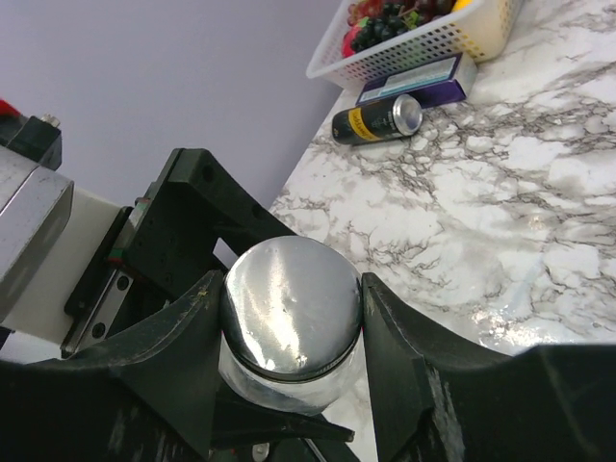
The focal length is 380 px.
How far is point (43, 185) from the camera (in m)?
0.102
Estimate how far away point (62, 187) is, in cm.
10.6
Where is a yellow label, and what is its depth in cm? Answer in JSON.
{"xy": [358, 125], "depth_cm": 57.0}
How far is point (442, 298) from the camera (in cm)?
38.7
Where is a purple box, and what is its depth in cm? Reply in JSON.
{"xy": [444, 81], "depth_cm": 48.9}
